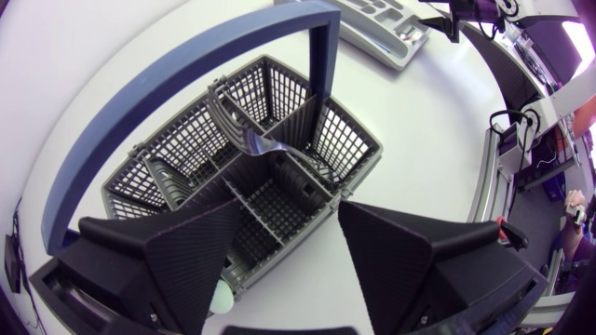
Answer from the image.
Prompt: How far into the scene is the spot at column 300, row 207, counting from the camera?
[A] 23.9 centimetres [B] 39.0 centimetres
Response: [A]

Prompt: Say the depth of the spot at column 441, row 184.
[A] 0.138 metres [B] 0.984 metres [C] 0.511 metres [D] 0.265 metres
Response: [D]

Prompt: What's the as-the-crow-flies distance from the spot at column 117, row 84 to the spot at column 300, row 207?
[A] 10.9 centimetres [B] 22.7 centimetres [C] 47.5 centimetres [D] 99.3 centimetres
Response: [C]

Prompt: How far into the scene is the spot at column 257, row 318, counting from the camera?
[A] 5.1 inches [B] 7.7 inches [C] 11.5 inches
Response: [B]

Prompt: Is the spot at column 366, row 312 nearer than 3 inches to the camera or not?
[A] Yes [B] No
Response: [B]

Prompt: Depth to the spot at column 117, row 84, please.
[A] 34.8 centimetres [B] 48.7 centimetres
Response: [A]

